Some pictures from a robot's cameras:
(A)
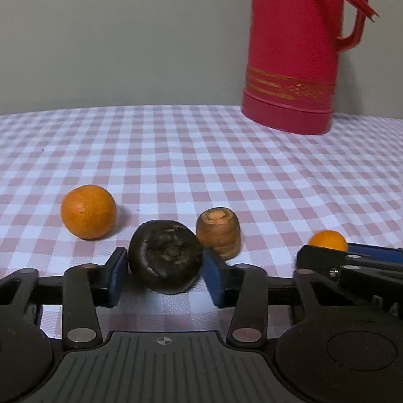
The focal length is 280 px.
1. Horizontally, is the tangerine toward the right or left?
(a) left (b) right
b
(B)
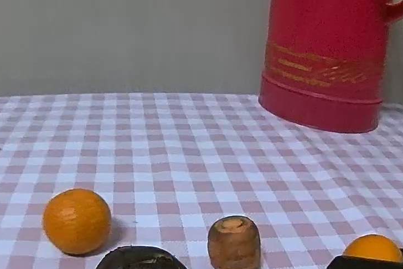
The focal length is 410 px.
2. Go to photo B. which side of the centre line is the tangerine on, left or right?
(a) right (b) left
a
